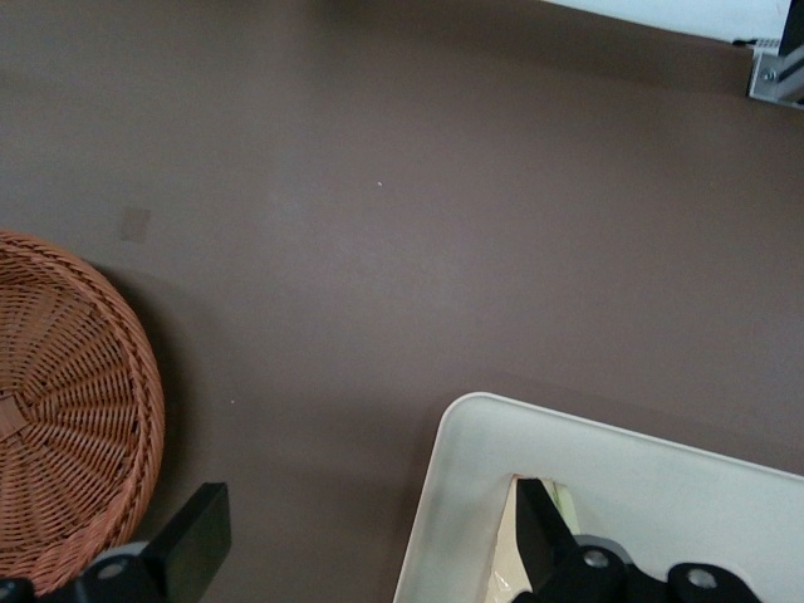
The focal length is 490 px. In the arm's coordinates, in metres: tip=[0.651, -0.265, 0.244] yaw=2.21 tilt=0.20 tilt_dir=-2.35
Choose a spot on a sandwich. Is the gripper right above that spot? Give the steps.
Sandwich: at (505, 550)
Spot straight below the gripper: (399, 381)
Error right in the picture ≈ 0.084 m
Error up in the picture ≈ -0.136 m
Picture right, in the arm's axes = (cos(yaw), sin(yaw)) = (cos(2.21), sin(2.21)) = (-0.597, 0.803)
Picture up, in the arm's axes = (-sin(yaw), cos(yaw)) = (-0.803, -0.597)
Move = error right × picture right + error up × picture up = 0.084 × (-0.597, 0.803) + (-0.136) × (-0.803, -0.597) = (0.059, 0.149) m
Target = tip + move = (0.651, -0.265) + (0.059, 0.149) = (0.710, -0.116) m
Length of the move = √(0.059² + 0.149²) = 0.160 m
Lined up (within 0.02 m)? 0.160 ≥ 0.02, so no
